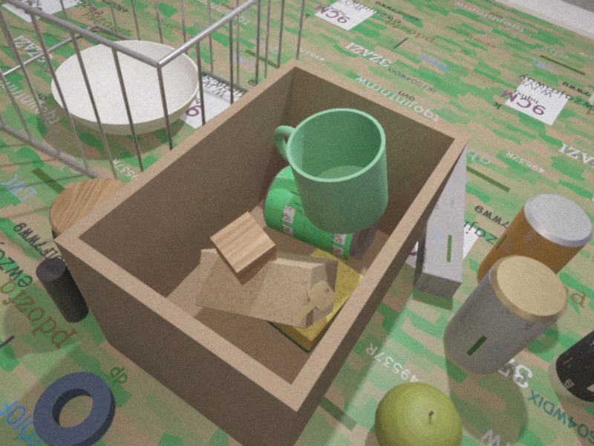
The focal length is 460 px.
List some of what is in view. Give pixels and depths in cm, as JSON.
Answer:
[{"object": "block", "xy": [244, 247], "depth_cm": 35.3}, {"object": "mug", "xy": [338, 157], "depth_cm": 45.6}, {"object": "cylinder", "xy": [62, 289], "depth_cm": 40.9}]

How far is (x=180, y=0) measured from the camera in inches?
25.98

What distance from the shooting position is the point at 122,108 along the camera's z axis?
0.659 m

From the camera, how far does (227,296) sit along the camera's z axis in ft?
1.277

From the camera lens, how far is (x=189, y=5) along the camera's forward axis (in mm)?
871

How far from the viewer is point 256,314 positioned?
1.244ft

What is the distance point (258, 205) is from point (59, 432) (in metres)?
0.312

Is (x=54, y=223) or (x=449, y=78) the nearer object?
(x=54, y=223)

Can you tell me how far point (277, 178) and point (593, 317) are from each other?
15.41 inches

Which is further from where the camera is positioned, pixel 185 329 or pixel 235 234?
pixel 235 234

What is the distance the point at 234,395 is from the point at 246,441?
0.313 ft

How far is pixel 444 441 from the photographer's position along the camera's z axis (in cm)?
35.8

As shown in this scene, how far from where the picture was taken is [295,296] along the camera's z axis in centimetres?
36.7

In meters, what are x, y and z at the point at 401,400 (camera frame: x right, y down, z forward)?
(0.086, 0.146, 0.377)

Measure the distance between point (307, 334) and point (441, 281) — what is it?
164mm

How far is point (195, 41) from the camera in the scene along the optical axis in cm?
40.6

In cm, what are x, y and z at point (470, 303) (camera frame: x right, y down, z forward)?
(16.2, 7.5, 42.6)

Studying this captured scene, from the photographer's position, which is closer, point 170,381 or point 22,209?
point 170,381
